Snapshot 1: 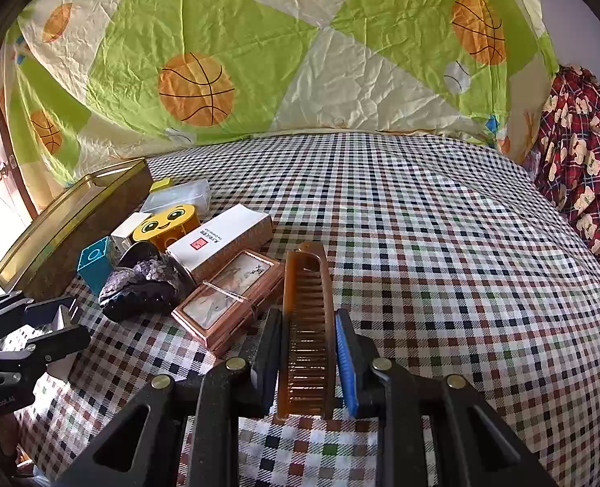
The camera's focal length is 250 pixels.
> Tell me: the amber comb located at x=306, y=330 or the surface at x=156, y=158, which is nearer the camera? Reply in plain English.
That's the amber comb located at x=306, y=330.
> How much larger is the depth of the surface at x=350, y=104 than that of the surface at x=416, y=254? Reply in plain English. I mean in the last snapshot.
It's 8.1 in farther away.
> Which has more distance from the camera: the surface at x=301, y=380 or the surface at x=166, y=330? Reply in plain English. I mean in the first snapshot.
Looks like the surface at x=166, y=330.
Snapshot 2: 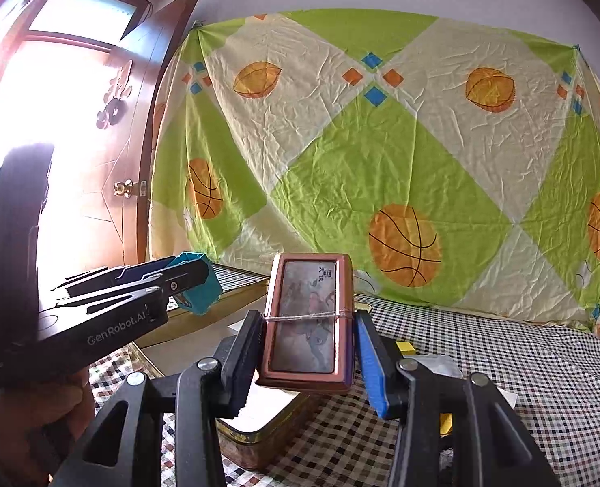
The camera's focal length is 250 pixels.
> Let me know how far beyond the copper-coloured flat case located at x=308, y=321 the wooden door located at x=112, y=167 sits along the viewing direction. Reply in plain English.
Close to 25.8 in.
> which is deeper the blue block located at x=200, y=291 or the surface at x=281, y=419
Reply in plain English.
The blue block located at x=200, y=291 is the more distant one.
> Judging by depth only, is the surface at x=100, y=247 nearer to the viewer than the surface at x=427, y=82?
no
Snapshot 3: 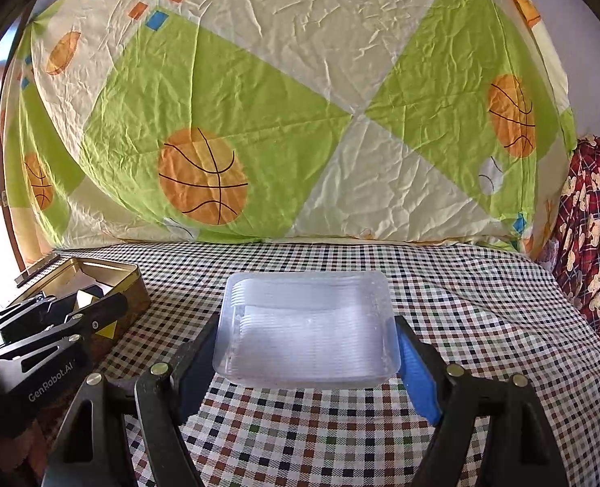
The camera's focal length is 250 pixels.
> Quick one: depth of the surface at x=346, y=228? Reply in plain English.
Maybe 15.3 in.
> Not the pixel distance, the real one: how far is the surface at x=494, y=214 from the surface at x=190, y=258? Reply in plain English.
21.2 in or so.
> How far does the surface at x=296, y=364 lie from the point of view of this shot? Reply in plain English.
Estimated at 3.7 in.
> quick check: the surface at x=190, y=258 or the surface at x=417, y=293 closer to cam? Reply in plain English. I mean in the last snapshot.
The surface at x=417, y=293 is the nearer one.
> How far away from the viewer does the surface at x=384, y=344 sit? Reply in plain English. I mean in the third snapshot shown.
Its depth is about 3.7 in.
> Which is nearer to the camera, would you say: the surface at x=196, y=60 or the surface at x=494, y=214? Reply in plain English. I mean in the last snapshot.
The surface at x=196, y=60 sits closer.
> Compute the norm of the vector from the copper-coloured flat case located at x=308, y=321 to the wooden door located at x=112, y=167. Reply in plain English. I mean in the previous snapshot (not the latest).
roughly 41.8 in
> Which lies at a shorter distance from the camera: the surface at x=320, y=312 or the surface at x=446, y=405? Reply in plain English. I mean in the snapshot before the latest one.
The surface at x=446, y=405 is closer.
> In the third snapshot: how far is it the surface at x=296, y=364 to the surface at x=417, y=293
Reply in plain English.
It's about 9.2 in.
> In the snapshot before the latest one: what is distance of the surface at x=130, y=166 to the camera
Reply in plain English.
Close to 28.0 in.
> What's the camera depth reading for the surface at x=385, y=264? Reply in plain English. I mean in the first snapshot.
It's roughly 6.9 in from the lens.
